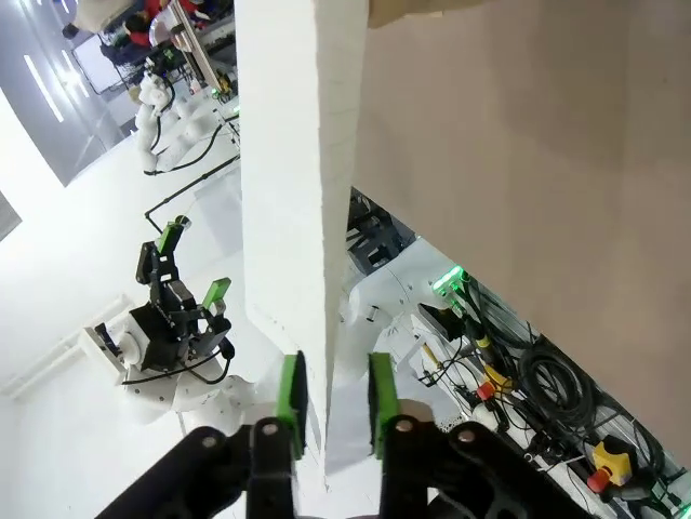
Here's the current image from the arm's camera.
<question>What is the depth value of the surface at 408,382? (in m) Use a full sentence.</question>
<answer>From the lens, the surface at 408,382 is about 1.23 m away.</answer>
<question>What's the depth of the surface at 128,241 in this frame? (in m) Use a full sentence.</question>
<answer>The camera depth at the surface at 128,241 is 3.39 m.</answer>
<question>5.8 m — is the surface at 130,161 closer than that to the camera?</question>
<answer>Yes.</answer>
<question>I need to know which of the surface at 584,90 and the surface at 492,171 is farther from the camera. Use a full sentence.</question>
<answer>Of the surface at 584,90 and the surface at 492,171, the more distant from the viewpoint is the surface at 492,171.</answer>
<question>Depth check: is the surface at 182,127 in front of the surface at 414,61 from the camera's point of view?</question>
<answer>No.</answer>
<question>How much distance lies between the surface at 584,90 and the surface at 492,171, point to point? (in m) Use a full sentence.</question>
<answer>A string stretched from the surface at 584,90 to the surface at 492,171 would measure 0.15 m.</answer>
